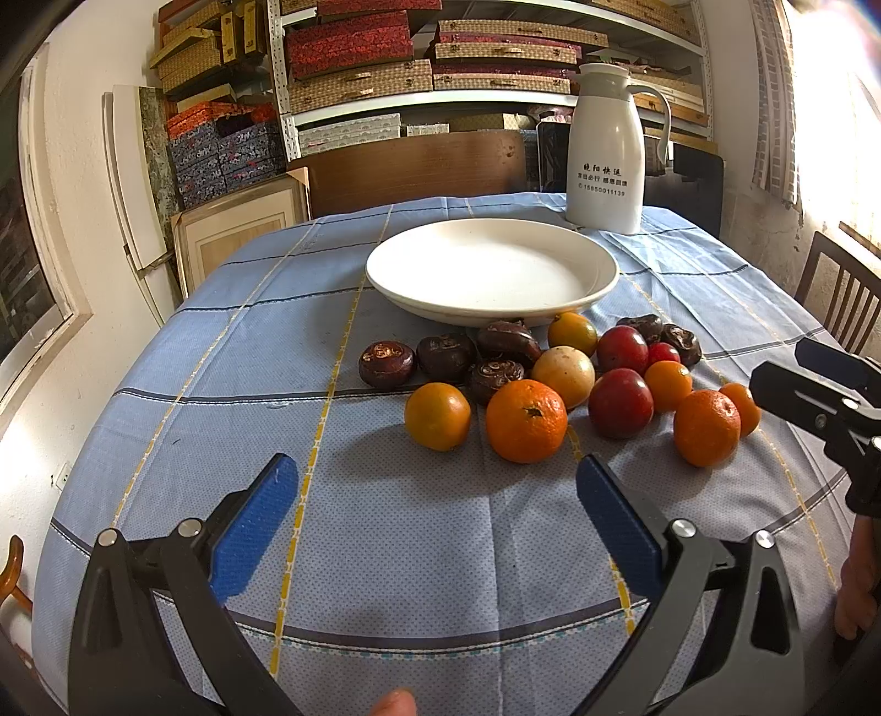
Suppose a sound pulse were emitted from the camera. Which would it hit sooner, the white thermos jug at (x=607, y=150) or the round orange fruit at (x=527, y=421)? the round orange fruit
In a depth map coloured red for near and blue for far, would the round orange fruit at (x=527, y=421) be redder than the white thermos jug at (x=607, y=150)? yes
